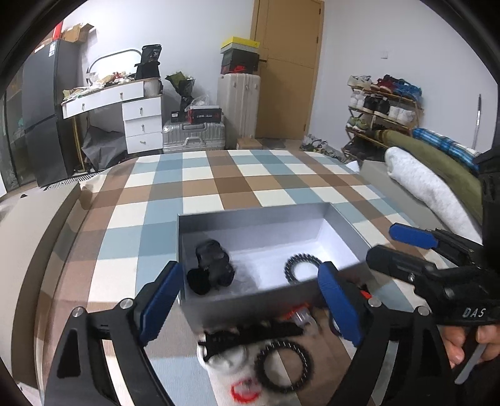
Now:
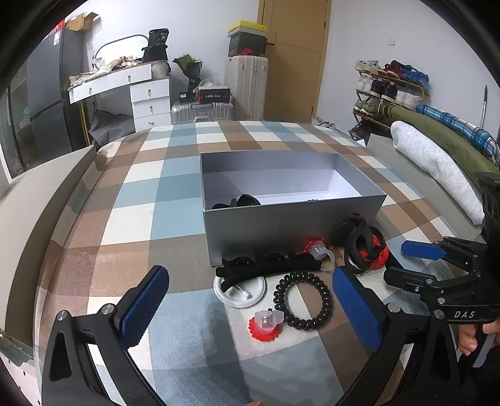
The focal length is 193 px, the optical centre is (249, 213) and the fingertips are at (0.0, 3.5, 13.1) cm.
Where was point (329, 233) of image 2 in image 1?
[313, 298]
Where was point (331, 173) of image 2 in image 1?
[320, 222]
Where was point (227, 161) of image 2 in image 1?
[207, 220]
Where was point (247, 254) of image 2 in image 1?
[228, 326]
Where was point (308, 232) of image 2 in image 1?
[291, 302]
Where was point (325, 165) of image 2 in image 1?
[314, 215]
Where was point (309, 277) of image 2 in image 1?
[290, 346]
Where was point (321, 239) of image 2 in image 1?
[304, 305]
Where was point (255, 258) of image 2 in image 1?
[237, 328]
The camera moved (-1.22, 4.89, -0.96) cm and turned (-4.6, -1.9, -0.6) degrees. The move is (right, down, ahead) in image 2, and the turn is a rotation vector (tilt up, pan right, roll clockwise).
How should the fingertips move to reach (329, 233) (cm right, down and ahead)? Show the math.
Same point in image 1: (313, 298)
Lens distortion: too large to triangulate
Depth ~ 17.6 cm
Right of the camera ~ 7.7 cm
Down from the camera ~ 1.9 cm
Offset = (right, down, depth) - fingertips = (7.7, 1.9, 17.6) - (0.0, 3.5, 13.1) = (7.7, -1.6, 4.5) cm
Between the fingers? no
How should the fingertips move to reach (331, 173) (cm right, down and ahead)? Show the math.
Same point in image 1: (320, 222)
Lens distortion: too large to triangulate
Depth ~ 25.0 cm
Right of the camera ~ 11.4 cm
Down from the camera ~ -5.6 cm
Offset = (right, down, depth) - fingertips = (11.4, -5.6, 25.0) - (0.0, 3.5, 13.1) = (11.4, -9.1, 11.9) cm
Between the fingers? no
